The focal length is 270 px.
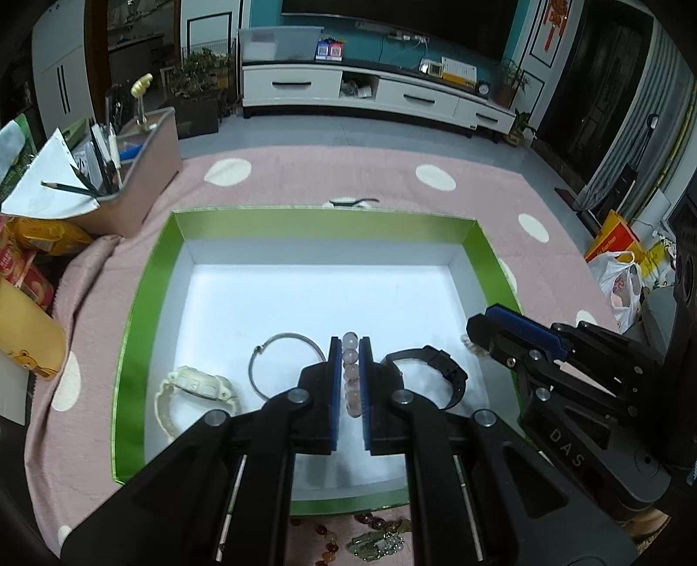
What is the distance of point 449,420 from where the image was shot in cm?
7.0

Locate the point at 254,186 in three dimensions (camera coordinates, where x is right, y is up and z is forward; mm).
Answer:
(-124, 118, 324)

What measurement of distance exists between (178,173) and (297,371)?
0.346m

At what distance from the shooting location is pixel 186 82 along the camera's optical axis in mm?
1110

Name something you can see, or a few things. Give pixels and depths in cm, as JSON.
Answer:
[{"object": "white TV cabinet", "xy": [356, 92], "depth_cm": 143.9}, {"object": "green box", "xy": [484, 246], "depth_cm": 21.8}]

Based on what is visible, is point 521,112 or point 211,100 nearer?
point 211,100

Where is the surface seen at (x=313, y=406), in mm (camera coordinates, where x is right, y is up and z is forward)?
(-11, -41, 77)

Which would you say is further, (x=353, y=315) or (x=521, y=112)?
(x=521, y=112)

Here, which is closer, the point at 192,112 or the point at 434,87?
the point at 192,112

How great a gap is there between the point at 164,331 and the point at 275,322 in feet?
0.313

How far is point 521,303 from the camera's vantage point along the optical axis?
0.274 meters

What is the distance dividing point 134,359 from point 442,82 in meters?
2.060

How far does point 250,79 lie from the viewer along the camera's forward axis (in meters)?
1.182

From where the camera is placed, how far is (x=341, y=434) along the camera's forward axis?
0.171 metres

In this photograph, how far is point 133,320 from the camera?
127mm

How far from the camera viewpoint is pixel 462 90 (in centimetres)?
141.6

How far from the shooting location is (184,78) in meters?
1.081

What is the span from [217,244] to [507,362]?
0.235m
